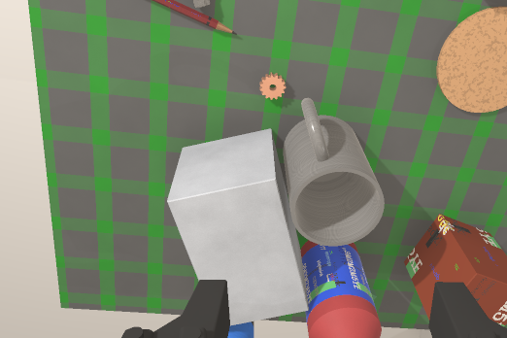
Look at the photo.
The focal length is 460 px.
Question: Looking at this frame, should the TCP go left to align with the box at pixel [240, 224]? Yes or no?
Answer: Yes

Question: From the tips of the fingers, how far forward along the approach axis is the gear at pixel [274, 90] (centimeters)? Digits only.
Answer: 27.1

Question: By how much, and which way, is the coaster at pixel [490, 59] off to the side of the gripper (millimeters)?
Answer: 156 right

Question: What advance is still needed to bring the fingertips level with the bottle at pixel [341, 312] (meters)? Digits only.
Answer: 0.192

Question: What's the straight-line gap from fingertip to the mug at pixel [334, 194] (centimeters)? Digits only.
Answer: 28.1

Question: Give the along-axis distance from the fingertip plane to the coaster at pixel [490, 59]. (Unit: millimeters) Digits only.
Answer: 290

